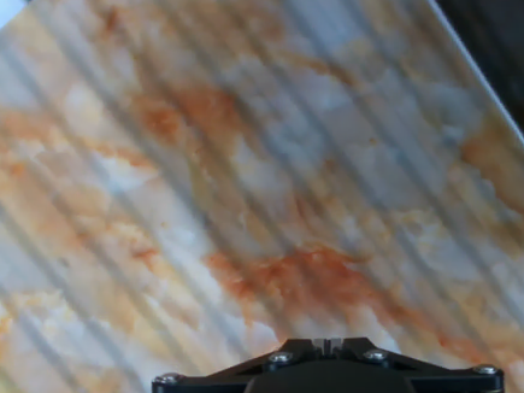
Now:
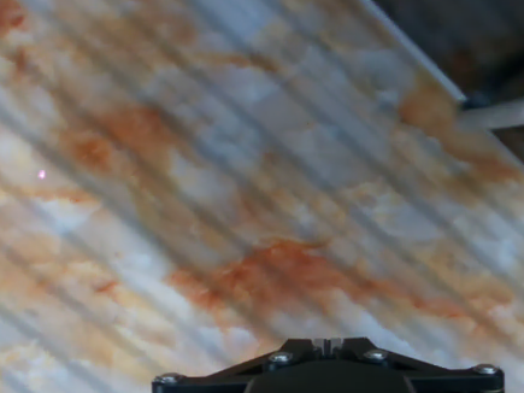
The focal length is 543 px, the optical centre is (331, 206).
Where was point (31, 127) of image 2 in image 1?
[111, 84]
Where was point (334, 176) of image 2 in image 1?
[387, 197]
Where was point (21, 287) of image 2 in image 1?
[59, 236]
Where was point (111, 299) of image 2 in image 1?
[146, 267]
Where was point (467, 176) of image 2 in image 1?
[515, 226]
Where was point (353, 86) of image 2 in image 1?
[425, 115]
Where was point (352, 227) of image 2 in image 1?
[394, 250]
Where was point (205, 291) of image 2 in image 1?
[239, 280]
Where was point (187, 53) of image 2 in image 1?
[276, 49]
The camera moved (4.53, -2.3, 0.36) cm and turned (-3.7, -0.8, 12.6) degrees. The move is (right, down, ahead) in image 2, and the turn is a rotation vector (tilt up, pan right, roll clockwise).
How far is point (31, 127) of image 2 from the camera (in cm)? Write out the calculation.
Match in image 1: (111, 84)
Lens distortion: small
With the camera's turn undone = (111, 84) rotated by (3.7, 0.8, -12.6) degrees = (91, 99)
Shift in x = 91 - 31 = 60 px
Pixels from centre = 91 - 331 = -240 px
Depth = (focal length × move right - pixels from centre × move ahead) / shift = (543 × 4.53 - (-240) × 0.36) / 60 = (2459.79 - (-86.4)) / 60 = 2546.19 / 60 = 42.4 cm
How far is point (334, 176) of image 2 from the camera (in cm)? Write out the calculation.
Match in image 1: (387, 197)
Lens distortion: small
With the camera's turn undone = (387, 197) rotated by (3.7, 0.8, -12.6) degrees = (388, 149)
Shift in x = 388 - 334 = 54 px
Pixels from centre = 388 - 331 = 57 px
Depth = (focal length × move right - pixels from centre × move ahead) / shift = (543 × 4.53 - 57 × 0.36) / 54 = (2459.79 - 20.52) / 54 = 2439.27 / 54 = 45.2 cm
